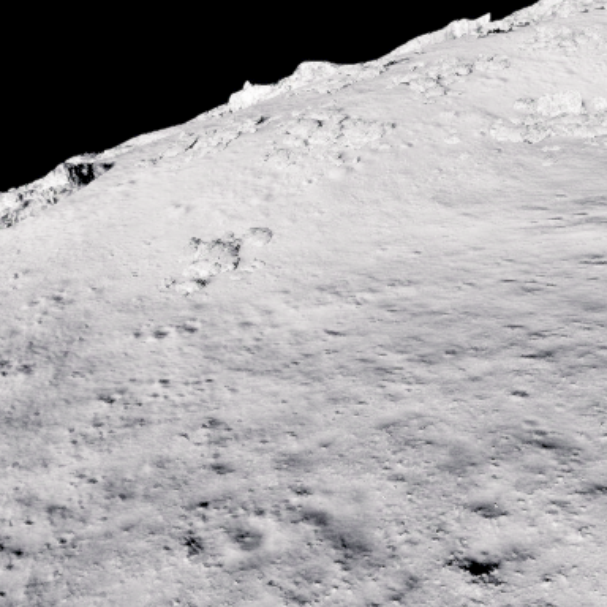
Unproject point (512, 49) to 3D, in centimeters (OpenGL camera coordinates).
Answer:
(1625, 1950, -3804)

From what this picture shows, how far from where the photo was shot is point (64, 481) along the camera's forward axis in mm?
12684

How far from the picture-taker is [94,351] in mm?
19394

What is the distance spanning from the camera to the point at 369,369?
13.2m

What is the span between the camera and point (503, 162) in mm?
24646

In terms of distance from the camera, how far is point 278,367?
48.5ft

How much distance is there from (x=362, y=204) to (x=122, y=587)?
764 inches

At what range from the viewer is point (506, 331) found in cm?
1277

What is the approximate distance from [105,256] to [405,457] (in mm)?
22125

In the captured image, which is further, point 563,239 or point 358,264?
point 358,264

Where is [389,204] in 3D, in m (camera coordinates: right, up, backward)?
(4.22, 4.67, -24.02)

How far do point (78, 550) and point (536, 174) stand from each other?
22820mm

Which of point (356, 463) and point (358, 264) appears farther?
point (358, 264)

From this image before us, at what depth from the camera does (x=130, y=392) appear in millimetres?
15960

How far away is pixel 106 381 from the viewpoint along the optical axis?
17.1 meters

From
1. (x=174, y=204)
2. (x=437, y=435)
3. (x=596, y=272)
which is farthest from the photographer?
(x=174, y=204)

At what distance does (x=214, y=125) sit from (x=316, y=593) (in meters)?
41.0

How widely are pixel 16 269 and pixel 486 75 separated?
104ft

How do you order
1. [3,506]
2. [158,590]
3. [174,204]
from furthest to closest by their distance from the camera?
[174,204]
[3,506]
[158,590]

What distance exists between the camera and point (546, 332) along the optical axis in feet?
39.7

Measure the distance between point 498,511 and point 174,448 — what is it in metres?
7.87

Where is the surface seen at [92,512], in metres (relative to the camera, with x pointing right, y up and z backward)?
(-4.34, -4.44, -11.23)
